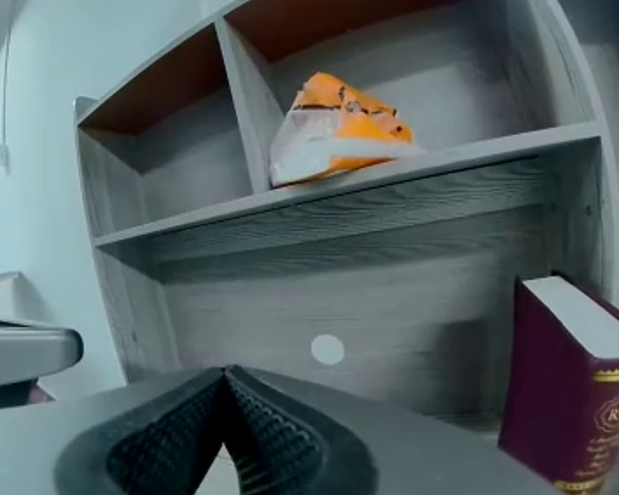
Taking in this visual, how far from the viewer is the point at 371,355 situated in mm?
376

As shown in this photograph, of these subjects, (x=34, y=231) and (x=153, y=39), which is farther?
(x=34, y=231)

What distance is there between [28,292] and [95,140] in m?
1.00

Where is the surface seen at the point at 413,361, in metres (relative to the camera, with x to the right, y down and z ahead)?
(0.150, 0.155, 0.362)

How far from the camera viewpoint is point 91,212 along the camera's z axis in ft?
1.08

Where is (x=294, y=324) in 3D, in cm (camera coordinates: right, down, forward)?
(-2.0, 11.7, 39.9)

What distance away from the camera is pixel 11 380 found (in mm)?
74

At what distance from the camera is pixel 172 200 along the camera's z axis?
0.43 m

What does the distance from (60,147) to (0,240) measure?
37.72 inches

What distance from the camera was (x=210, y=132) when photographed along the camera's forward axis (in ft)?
1.27

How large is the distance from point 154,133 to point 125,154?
0.237 ft

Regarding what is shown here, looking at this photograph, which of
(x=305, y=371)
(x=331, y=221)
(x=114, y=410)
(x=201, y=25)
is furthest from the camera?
(x=305, y=371)

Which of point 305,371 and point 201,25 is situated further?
point 305,371

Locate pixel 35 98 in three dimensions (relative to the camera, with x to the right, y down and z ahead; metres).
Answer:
(-0.934, -0.560, 0.535)

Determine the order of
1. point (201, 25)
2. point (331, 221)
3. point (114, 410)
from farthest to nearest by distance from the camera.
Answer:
point (331, 221) > point (201, 25) > point (114, 410)

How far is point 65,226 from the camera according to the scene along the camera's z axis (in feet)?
1.82

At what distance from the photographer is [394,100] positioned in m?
0.32

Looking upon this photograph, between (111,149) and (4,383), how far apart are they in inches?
17.48

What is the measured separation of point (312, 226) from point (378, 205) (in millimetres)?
89

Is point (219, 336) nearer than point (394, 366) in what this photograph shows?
No

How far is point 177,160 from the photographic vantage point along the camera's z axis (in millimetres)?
410

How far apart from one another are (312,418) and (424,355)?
347 millimetres

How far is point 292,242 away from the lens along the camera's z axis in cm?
37.4
